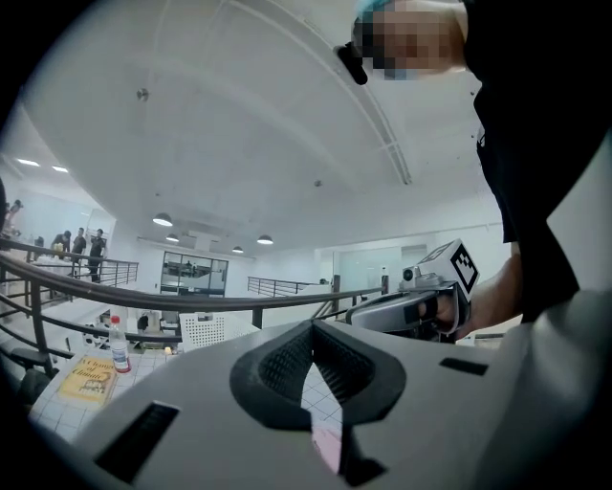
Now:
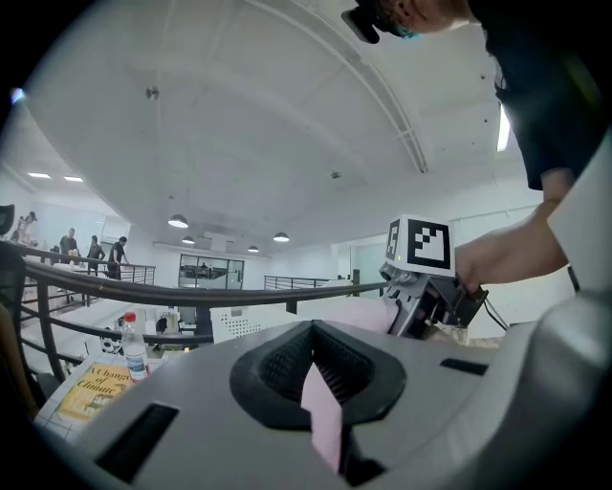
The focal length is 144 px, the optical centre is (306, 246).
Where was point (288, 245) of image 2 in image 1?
[272, 248]
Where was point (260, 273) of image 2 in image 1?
[244, 273]
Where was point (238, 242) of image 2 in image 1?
[223, 242]
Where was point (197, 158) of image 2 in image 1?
[185, 157]
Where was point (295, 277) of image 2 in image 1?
[278, 279]
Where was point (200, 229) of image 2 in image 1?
[185, 227]
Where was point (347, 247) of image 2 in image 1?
[330, 252]
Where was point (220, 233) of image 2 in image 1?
[205, 233]
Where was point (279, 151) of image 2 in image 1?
[266, 156]
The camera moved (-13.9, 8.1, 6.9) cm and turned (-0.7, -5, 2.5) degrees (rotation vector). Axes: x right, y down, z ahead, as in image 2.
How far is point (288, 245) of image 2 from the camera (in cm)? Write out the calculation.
In image 1: (272, 248)
Lens distortion: small
With the camera's turn undone = (272, 248) rotated by (0.7, 5, -2.5) degrees = (285, 247)
Parallax in x = 285 - 288 = -3 px, too small to triangulate
Depth by eye ~ 604.2 cm
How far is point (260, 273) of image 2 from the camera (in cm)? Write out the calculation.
In image 1: (244, 273)
Lens distortion: small
With the camera's turn undone = (244, 273) rotated by (0.7, 5, -2.5) degrees = (260, 273)
Parallax in x = 260 - 260 = 0 px, too small to triangulate
Depth by eye ~ 706.9 cm
